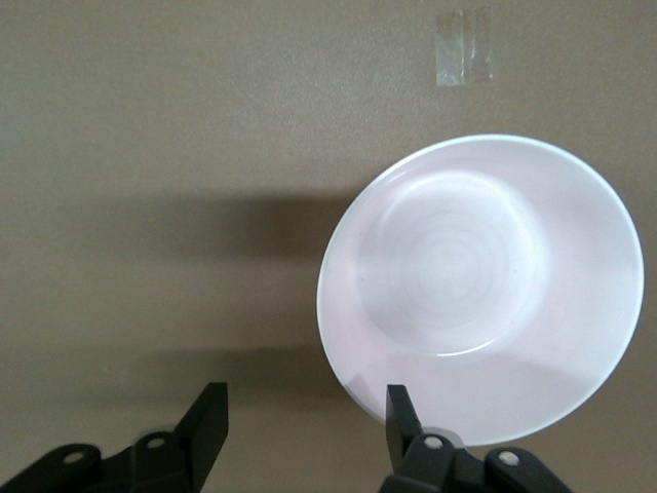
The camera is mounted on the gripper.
Question: Say how much deeper the spot at x=106, y=441 sits than the spot at x=505, y=73. Answer in cm. Round it. Say it as you would aloud.
Answer: four centimetres

Question: What's the depth of the spot at x=77, y=348 in this frame? Answer in cm. Round it. Say it as you would aloud.
Answer: twenty centimetres

Question: distance from camera to the spot at x=325, y=457? Answer in cm. Round it. Say it as you would aloud.
Answer: twenty-one centimetres

Question: How far from the camera would you say the spot at x=126, y=259 is? Answer in cm. Round it. Say it as you would aloud.
Answer: nineteen centimetres

Question: how far the spot at x=77, y=348 from the spot at x=106, y=441
Answer in cm. Round it. Say it as you would aloud.
Answer: five centimetres

Question: What's the length of the vector from the spot at x=126, y=259 to the spot at x=349, y=99? Answer in cm. Round it. Say it as you would aloud.
Answer: thirteen centimetres

Question: the depth at the spot at x=349, y=99? Answer in cm. Round it. Say it as you would aloud.
Answer: seventeen centimetres

